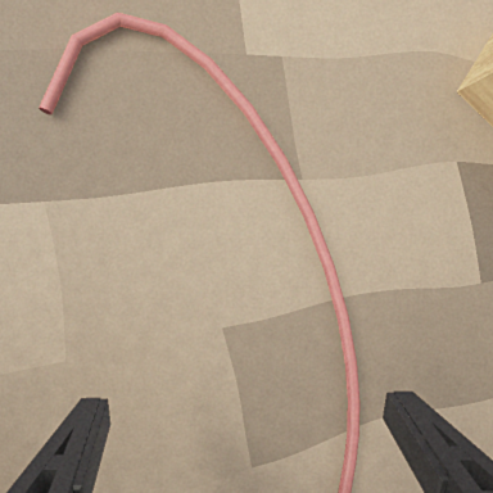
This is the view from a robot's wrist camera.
**At what distance from the camera does the spot at (420, 107) appear?**
19.9 cm

**Tell me the sideways offset of the spot at (141, 167) relative to the end effector.**
left: 3.3 cm

**Estimate the distance between the fingertips and the spot at (469, 415).**
14.4 cm

**Which way should the end effector shift to line up with the spot at (420, 107), left or right?**
right

